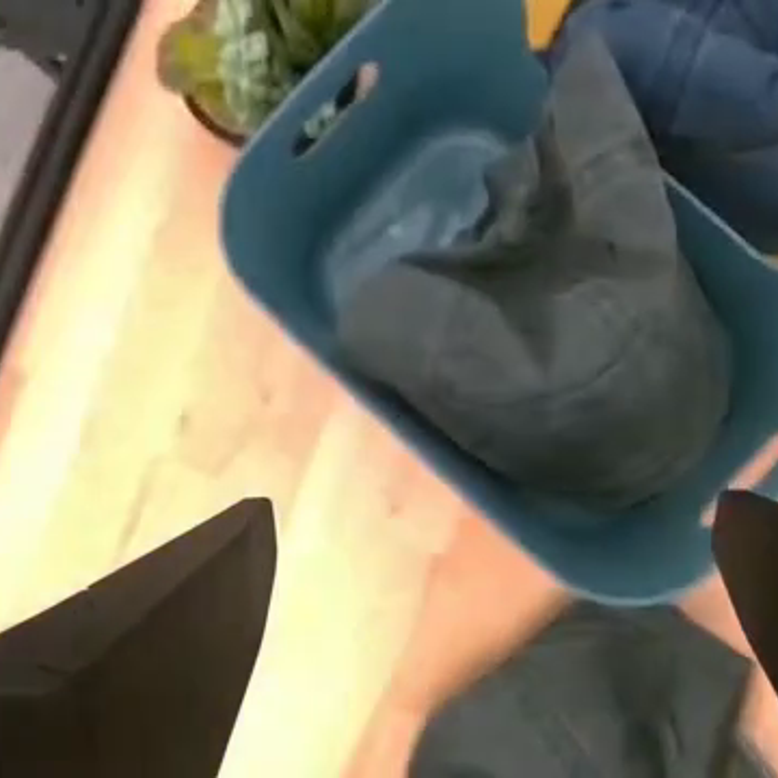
What two moves in the plane normal to the approach direction would put the TCP in line with the blue bin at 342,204 in cm? Answer: Left by 5.9 centimetres, up by 2.1 centimetres.
how far ahead of the gripper tips is the blue bin along its axis
(Unit: cm) Answer: Approx. 33.5 centimetres.
Along the viewing direction, how far away is the grey hat at 539,333 in cm? Answer: Approx. 31.5 centimetres.
What lateral offset do the fingertips have to make up to be aligned with the grey hat at 539,333 in cm? Answer: Right by 4.1 centimetres.
